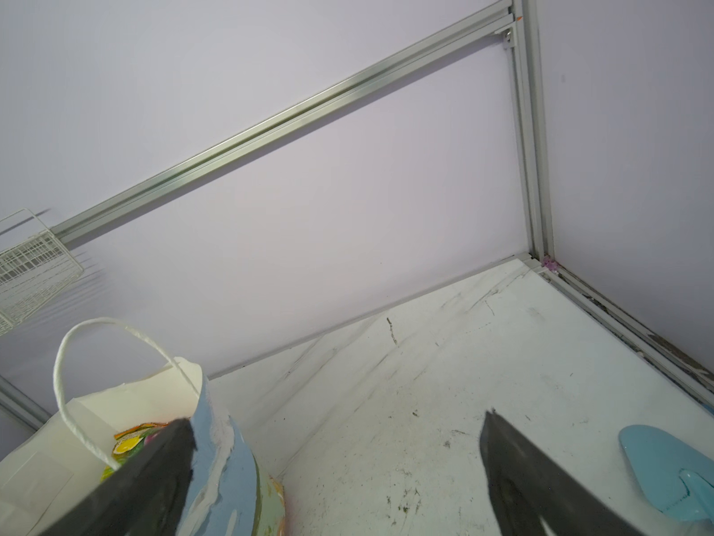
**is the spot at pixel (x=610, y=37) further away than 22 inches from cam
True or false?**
false

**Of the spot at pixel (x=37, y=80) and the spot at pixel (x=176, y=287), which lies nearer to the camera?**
The spot at pixel (x=37, y=80) is nearer.

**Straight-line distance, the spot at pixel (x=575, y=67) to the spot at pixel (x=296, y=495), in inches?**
25.2 inches

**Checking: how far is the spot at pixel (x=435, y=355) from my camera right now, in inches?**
Estimated at 19.9 inches.

